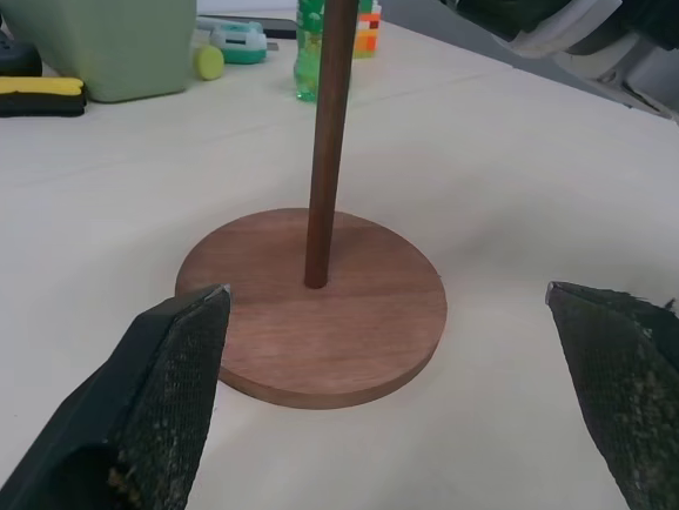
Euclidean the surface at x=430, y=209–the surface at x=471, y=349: 13.0 centimetres.
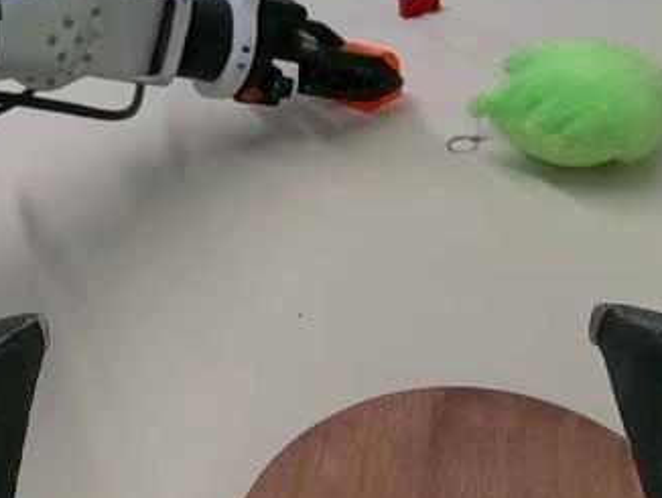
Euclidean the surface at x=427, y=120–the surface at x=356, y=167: 6.6 centimetres.
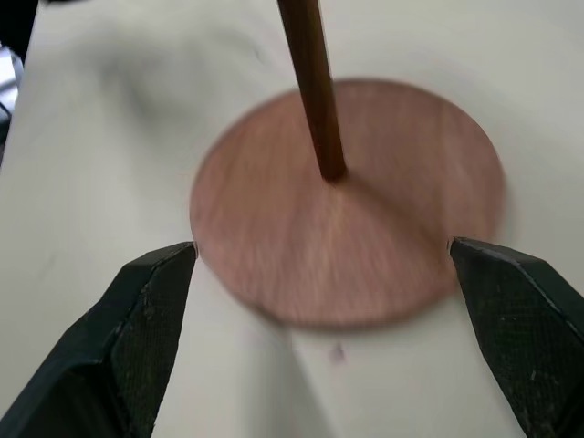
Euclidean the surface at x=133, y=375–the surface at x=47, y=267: 15.5 centimetres.
